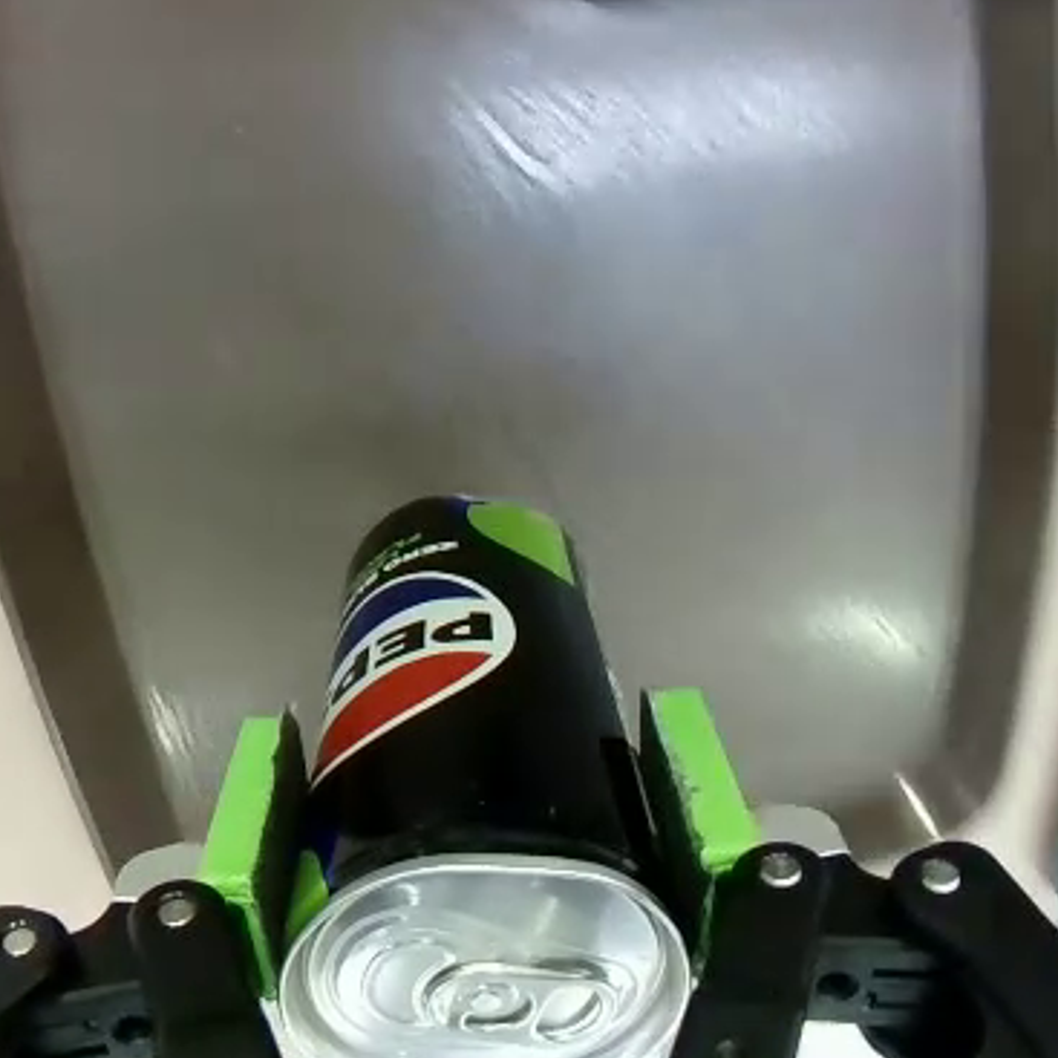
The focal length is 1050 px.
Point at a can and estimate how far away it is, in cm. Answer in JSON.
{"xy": [491, 958], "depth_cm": 10.5}
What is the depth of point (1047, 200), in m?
0.232
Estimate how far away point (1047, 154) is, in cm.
22.7
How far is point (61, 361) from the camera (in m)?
0.256
